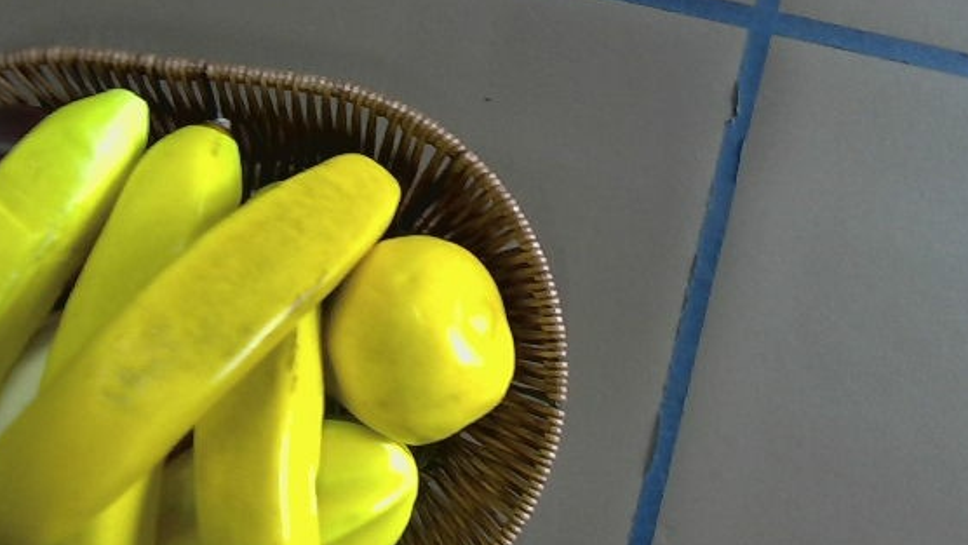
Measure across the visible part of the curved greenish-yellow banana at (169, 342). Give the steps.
Real size ≈ 3.7 cm
Edges: (131, 303), (221, 396)
Size in pixels = √((221 - 131)² + (396 - 303)²) = 129 px
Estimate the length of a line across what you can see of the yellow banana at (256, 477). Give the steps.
Real size ≈ 3.8 cm
Edges: (195, 477), (315, 477)
Size in pixels = 315 - 195 = 120 px
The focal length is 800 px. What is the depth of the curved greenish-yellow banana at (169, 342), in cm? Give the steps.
Distance from the camera = focal length · real size / size in pixels = 800 · 3.7 / 129 = 22.9 cm
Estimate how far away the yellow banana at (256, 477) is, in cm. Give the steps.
Distance from the camera = focal length · real size / size in pixels = 800 · 3.8 / 120 = 25.3 cm
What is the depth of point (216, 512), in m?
0.253
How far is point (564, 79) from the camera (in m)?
0.356
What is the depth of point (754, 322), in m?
0.356
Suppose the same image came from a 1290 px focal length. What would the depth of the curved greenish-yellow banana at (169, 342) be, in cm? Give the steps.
Distance from the camera = focal length · real size / size in pixels = 1290 · 3.7 / 129 = 37.0 cm
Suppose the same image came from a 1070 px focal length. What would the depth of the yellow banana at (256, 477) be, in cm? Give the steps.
Distance from the camera = focal length · real size / size in pixels = 1070 · 3.8 / 120 = 33.9 cm
